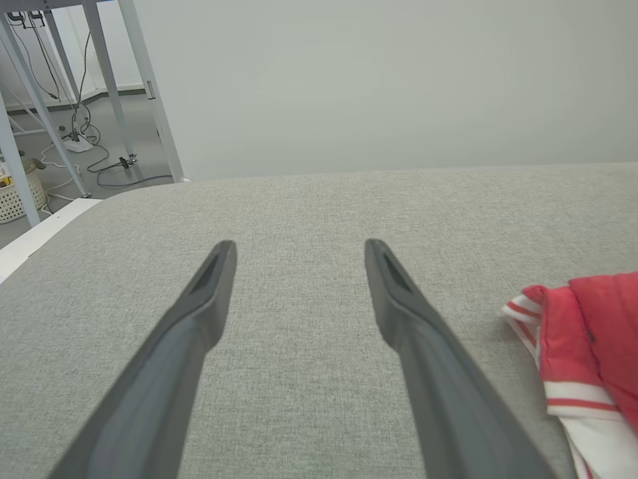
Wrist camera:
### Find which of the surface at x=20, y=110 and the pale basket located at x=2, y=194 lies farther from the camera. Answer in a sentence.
Of the surface at x=20, y=110 and the pale basket located at x=2, y=194, the one with the larger depth is the surface at x=20, y=110.

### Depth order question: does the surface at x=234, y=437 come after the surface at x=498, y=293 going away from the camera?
No.

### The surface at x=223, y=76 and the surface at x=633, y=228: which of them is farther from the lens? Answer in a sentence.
Out of the surface at x=223, y=76 and the surface at x=633, y=228, the one further from the camera is the surface at x=223, y=76.

